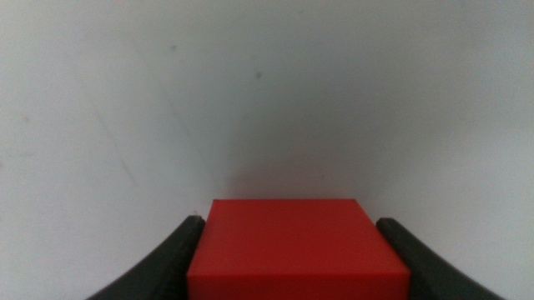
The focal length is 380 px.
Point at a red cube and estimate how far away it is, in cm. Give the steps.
Pixel: (286, 249)
Endpoints: (196, 249), (392, 249)
Apparent size = 392 - 196 = 196 px
Physical size ~ 5.1 cm
Depth = focal length * physical size / apparent size = 380 * 5.1 / 196 = 9.9 cm
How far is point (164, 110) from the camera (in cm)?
12.3
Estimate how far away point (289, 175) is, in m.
0.126
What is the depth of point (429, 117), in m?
0.126
